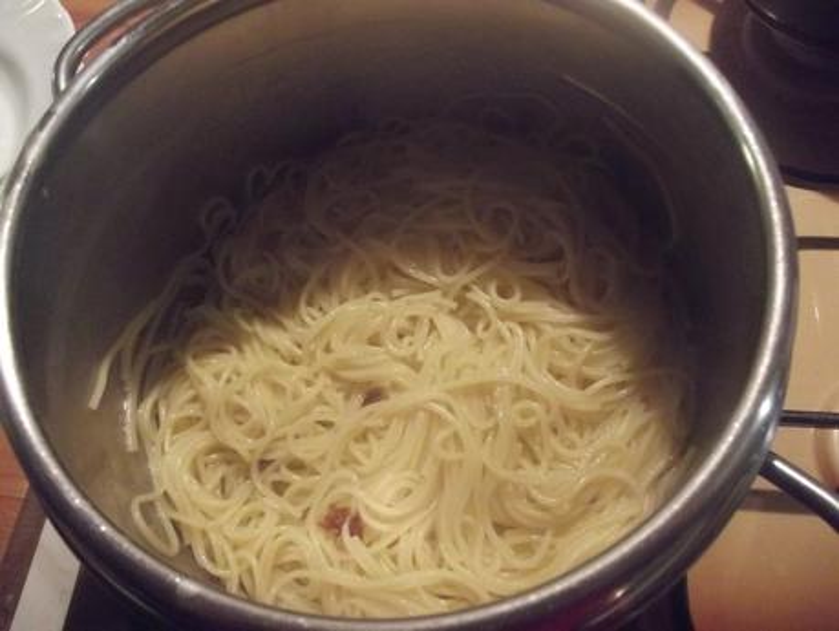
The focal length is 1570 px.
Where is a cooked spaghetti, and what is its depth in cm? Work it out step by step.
Position in the image: (404, 377)
Edge pixels: (136, 449), (662, 300)
Size in the image = √((662 − 136)² + (449 − 300)²) = 547 px
Real size ≈ 19.0 cm
Depth = focal length × real size / size in the image = 1570 × 19.0 / 547 = 54.5 cm
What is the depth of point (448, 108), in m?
0.594
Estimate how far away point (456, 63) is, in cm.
56.7
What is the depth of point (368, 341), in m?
0.554
